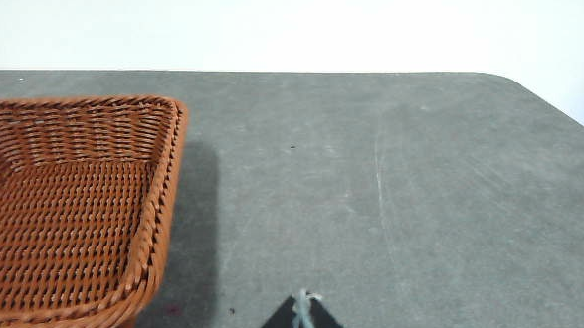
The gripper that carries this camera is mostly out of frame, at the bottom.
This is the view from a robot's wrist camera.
**Question:** The basket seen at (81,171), relative to the gripper: left side or right side? Answer in a sentence.
**Answer:** That's left.

**Question:** How far forward along the gripper's axis does the basket sit relative to the gripper's fingertips (cm)? Tell me briefly.
**Answer:** Close to 28.8 cm.

